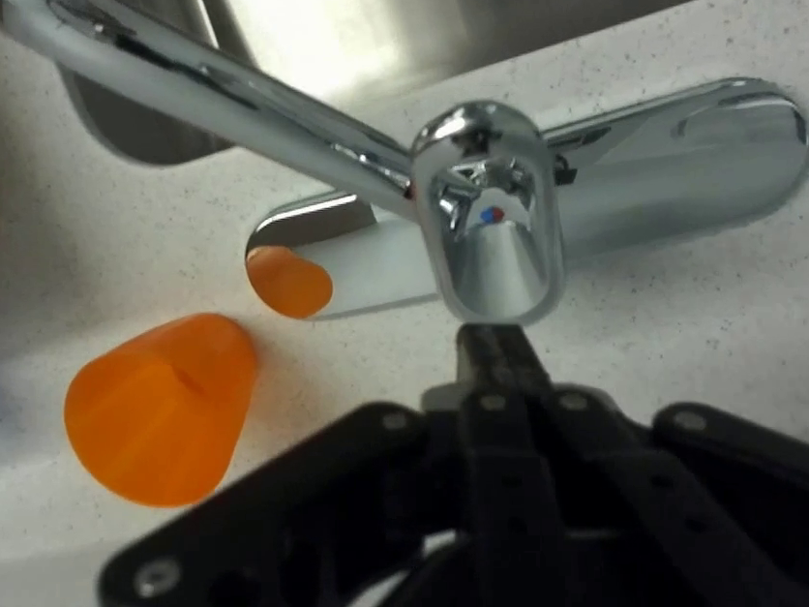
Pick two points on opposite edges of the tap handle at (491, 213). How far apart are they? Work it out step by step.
True size ≈ 4.3 cm
Edge pixels: (419, 221), (557, 206)
Size in pixels = √((557 - 419)² + (221 - 206)²) = 139 px
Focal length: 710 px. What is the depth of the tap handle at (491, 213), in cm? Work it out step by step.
Distance = focal length × true size / size in pixels = 710 × 4.3 / 139 = 22.0 cm
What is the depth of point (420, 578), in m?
0.09
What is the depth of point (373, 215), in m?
0.34
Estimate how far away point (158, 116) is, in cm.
35.3
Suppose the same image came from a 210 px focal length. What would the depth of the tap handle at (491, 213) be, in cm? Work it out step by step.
Distance = focal length × true size / size in pixels = 210 × 4.3 / 139 = 6.5 cm
